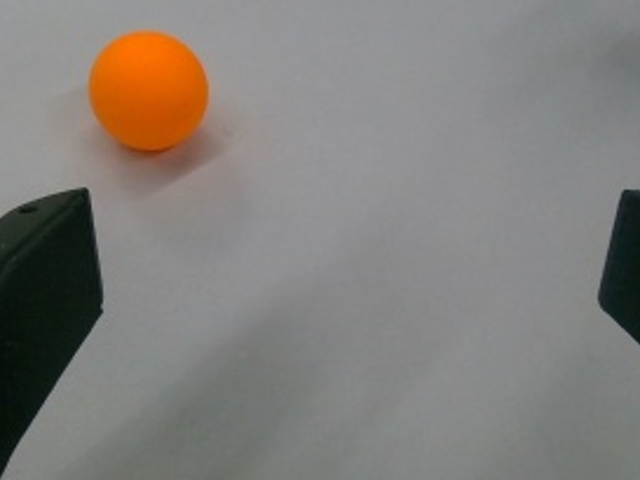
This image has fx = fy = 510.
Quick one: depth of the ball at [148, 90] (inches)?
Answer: 6.5 in
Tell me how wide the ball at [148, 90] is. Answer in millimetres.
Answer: 38 mm
